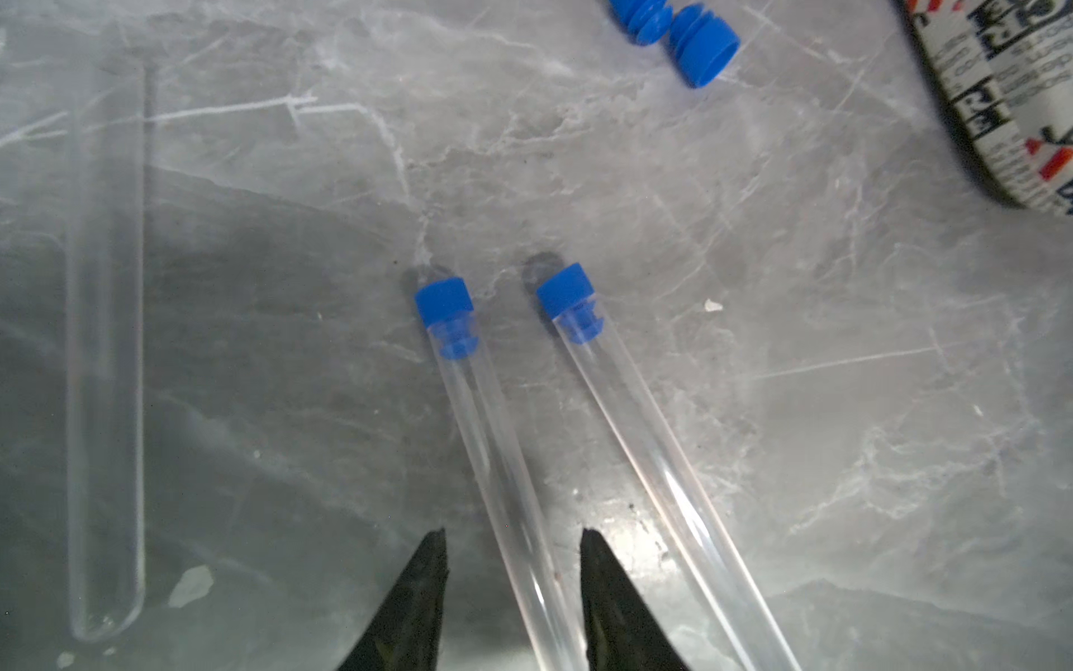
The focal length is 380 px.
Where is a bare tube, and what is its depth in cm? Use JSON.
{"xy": [106, 518], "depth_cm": 10.7}
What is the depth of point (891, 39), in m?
0.136
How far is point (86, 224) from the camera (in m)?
0.112
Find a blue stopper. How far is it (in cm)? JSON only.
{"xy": [642, 31], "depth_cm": 12.1}
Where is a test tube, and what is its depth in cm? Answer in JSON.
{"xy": [732, 595], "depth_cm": 11.8}
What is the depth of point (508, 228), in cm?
12.1
